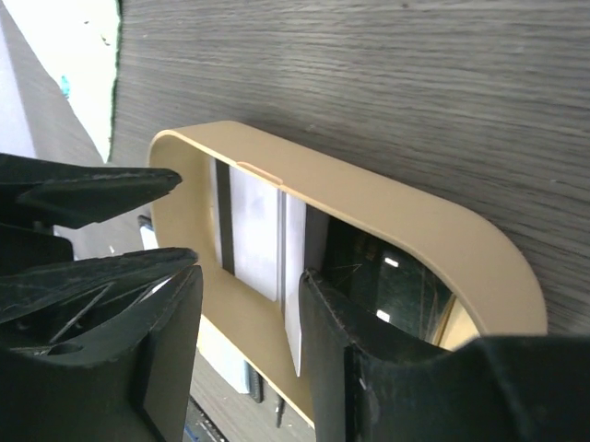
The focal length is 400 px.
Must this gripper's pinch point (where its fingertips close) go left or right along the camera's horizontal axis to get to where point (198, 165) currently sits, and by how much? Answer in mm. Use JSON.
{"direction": "left", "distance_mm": 36}

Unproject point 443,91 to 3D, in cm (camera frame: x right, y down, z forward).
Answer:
(4.7, -4.1, 13.1)

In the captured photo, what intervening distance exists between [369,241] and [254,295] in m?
0.089

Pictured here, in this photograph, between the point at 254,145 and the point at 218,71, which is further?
the point at 218,71

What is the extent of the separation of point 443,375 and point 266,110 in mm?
168

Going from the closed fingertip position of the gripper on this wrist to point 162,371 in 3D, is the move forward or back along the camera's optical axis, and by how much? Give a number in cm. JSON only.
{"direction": "back", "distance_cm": 6.7}

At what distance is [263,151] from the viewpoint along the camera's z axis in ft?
0.538

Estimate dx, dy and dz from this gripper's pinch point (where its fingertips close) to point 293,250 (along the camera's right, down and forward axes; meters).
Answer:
(0.017, -0.007, 0.036)

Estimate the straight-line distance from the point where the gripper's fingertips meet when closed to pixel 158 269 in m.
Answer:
0.049

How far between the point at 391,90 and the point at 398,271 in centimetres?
6.5

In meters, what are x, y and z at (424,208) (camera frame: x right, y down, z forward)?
(0.040, -0.004, 0.128)

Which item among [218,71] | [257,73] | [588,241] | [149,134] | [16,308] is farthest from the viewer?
[149,134]

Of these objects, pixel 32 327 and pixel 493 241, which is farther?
pixel 32 327

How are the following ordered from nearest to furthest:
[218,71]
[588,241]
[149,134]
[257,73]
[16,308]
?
1. [588,241]
2. [16,308]
3. [257,73]
4. [218,71]
5. [149,134]

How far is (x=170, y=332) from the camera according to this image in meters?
0.088

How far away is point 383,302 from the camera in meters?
0.160

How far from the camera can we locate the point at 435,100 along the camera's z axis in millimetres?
134

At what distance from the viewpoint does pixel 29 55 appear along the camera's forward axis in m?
0.485

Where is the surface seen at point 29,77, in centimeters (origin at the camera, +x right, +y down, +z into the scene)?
(-36.9, -20.0, 51.8)

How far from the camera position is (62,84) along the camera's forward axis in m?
0.408

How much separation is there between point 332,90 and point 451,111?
0.049 meters

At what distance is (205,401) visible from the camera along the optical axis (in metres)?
0.381

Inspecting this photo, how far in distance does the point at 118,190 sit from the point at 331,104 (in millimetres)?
102

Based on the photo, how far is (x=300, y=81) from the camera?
17.2cm

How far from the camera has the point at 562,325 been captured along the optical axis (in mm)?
127

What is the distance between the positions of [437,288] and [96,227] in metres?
0.444
